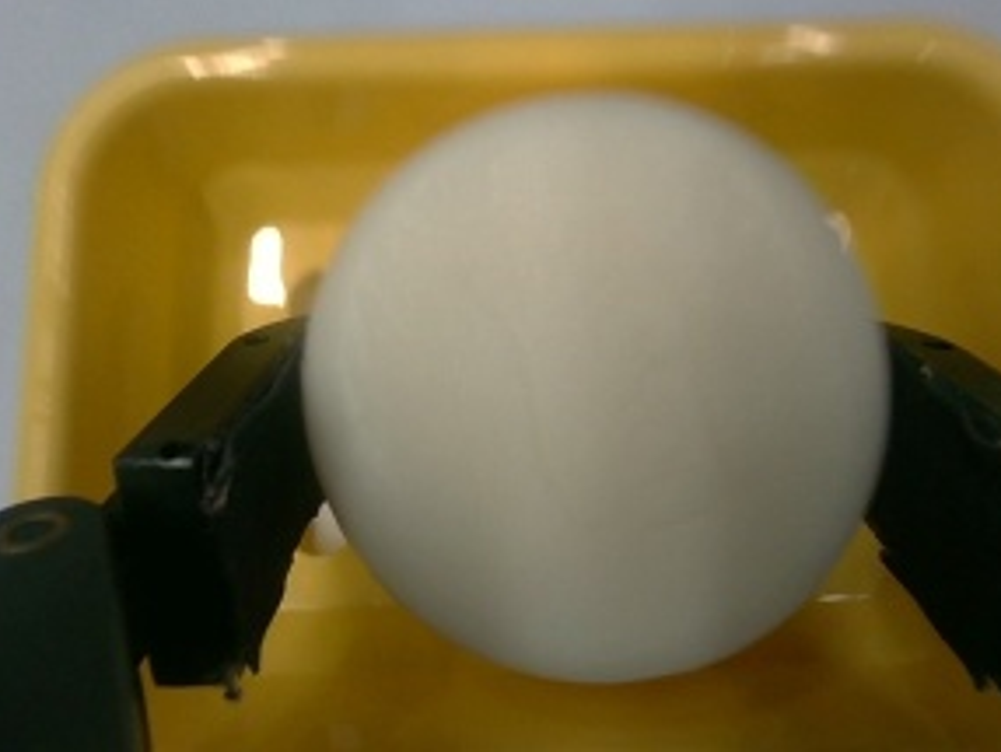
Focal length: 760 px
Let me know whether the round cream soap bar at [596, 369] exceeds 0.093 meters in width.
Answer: No.
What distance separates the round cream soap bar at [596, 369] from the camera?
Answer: 3.0 inches.
